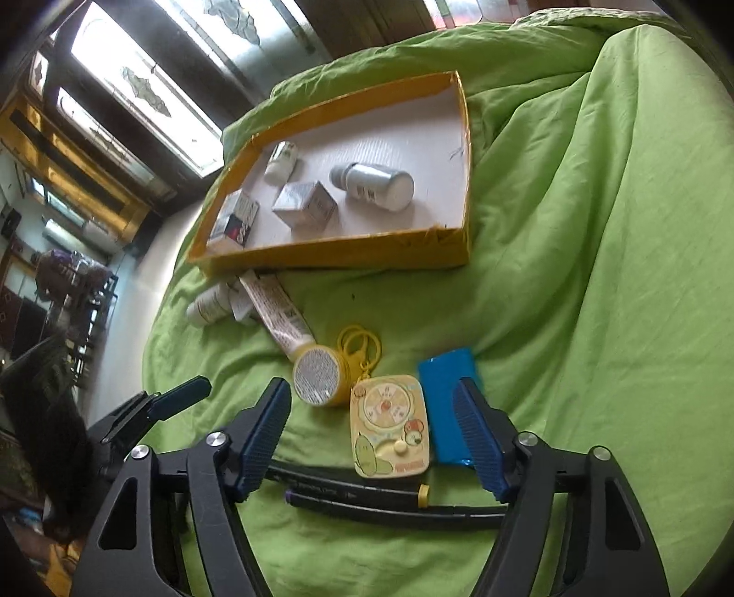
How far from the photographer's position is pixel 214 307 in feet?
0.83

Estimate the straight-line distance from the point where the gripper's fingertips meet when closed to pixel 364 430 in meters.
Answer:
0.04

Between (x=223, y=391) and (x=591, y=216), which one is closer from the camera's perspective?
(x=591, y=216)

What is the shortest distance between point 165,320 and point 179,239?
6.032ft

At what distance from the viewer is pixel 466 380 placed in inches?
4.15

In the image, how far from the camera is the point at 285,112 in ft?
1.19

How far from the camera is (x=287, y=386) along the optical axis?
10.6cm

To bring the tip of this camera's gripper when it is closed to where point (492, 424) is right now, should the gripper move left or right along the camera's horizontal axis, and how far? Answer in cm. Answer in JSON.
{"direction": "right", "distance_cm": 3.9}

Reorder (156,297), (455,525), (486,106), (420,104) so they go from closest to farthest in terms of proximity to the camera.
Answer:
(455,525) < (486,106) < (420,104) < (156,297)

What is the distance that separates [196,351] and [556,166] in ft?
1.31

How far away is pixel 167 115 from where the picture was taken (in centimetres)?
102.1

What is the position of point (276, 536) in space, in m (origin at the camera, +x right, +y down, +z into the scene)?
(-0.071, 0.171, 0.155)

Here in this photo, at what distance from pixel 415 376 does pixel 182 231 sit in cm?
218.7

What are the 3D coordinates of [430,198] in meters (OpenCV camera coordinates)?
(0.050, -0.091, 0.213)

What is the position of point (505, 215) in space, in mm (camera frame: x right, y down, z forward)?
(107, -75, 195)

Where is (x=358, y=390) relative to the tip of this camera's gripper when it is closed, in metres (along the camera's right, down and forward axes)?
(-0.007, 0.012, 0.037)

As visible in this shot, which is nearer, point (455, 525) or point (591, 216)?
point (455, 525)

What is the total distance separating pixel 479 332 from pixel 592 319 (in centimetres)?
7.2

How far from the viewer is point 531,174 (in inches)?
7.22

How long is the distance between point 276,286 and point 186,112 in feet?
5.30

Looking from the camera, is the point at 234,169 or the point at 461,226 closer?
the point at 461,226

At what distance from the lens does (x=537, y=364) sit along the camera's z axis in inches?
5.73

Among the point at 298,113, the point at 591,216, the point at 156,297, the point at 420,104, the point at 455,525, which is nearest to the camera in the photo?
the point at 455,525

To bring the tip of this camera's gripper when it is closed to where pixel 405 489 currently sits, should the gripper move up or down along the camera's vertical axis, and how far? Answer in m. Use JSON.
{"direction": "down", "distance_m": 0.058}

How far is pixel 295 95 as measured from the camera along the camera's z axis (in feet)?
1.14

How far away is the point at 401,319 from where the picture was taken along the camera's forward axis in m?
0.19

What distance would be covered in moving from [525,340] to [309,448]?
0.507 feet
